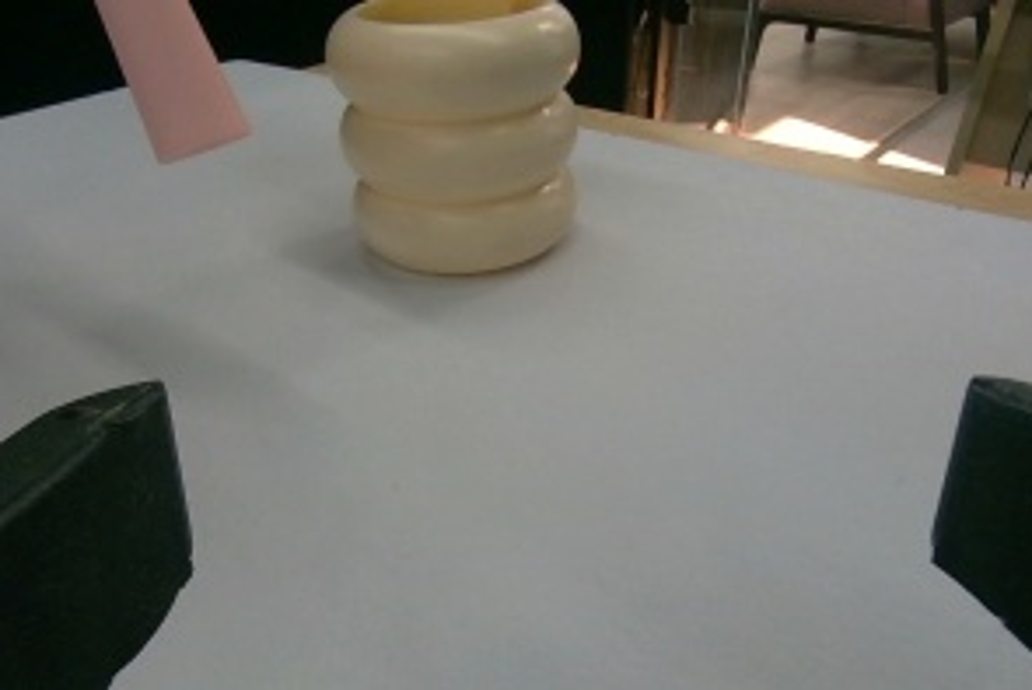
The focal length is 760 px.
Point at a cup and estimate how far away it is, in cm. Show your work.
Location: (463, 138)
Edge pixels: (341, 138), (575, 138)
Apparent span = 575 - 341 = 234 px
True span ≈ 9.7 cm
Depth = focal length * true span / apparent span = 760 * 9.7 / 234 = 31.5 cm
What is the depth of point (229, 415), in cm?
26.2
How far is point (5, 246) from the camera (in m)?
0.380
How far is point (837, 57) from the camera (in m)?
3.384
